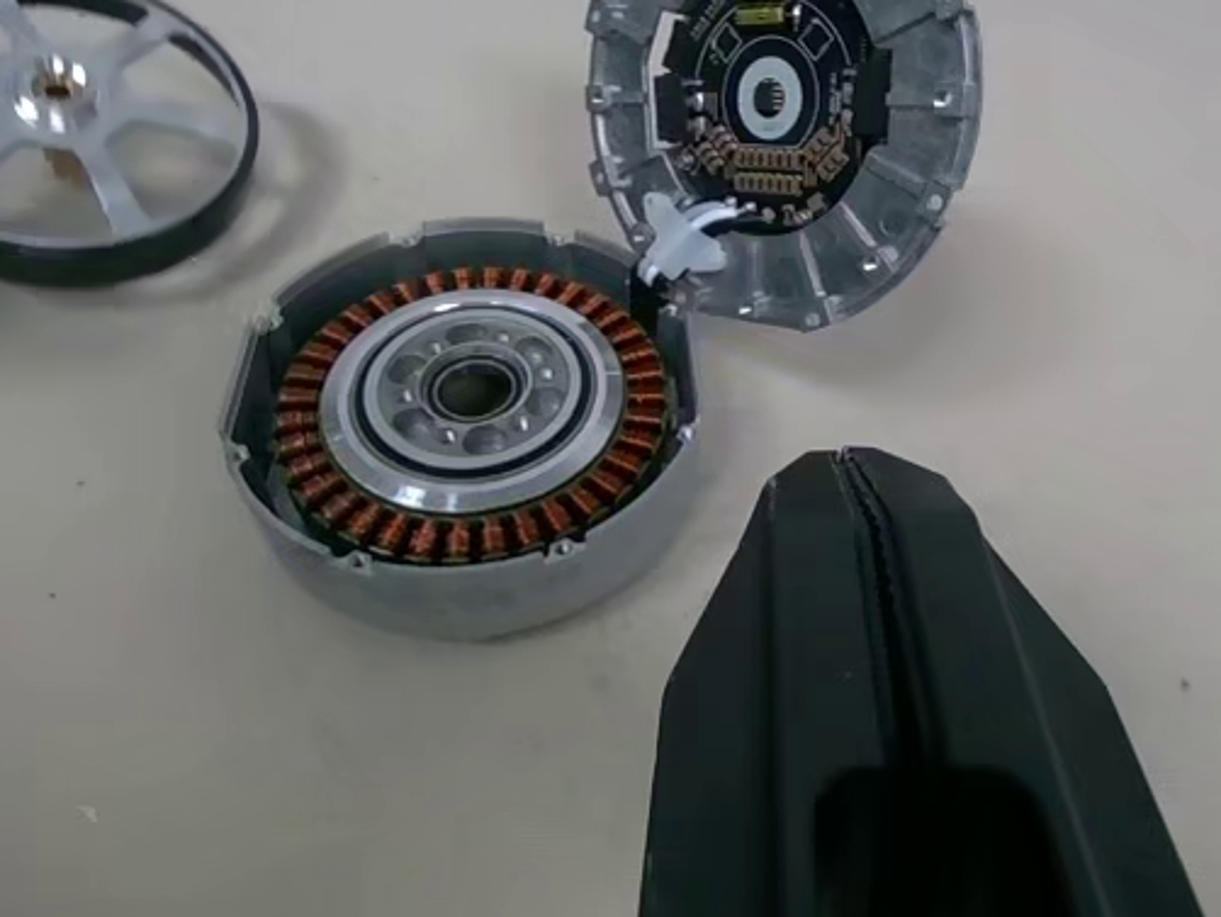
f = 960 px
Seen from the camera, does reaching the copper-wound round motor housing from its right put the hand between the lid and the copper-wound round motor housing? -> Yes.
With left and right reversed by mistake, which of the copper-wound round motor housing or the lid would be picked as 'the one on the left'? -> The lid.
